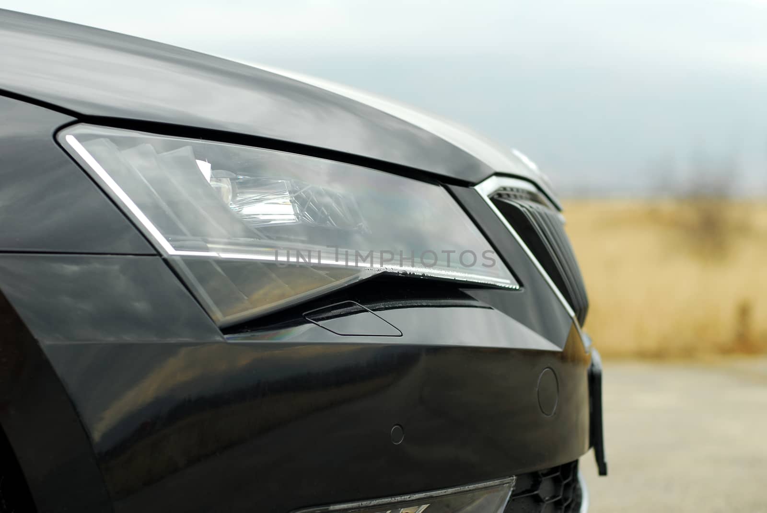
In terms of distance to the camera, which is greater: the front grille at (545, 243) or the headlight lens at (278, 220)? The front grille
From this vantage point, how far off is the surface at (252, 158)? Approx. 115.4 centimeters
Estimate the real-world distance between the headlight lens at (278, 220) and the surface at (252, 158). Approx. 7.2 centimeters
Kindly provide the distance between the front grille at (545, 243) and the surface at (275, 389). Approx. 46.1 centimeters
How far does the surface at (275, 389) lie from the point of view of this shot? Approx. 107.5 centimeters
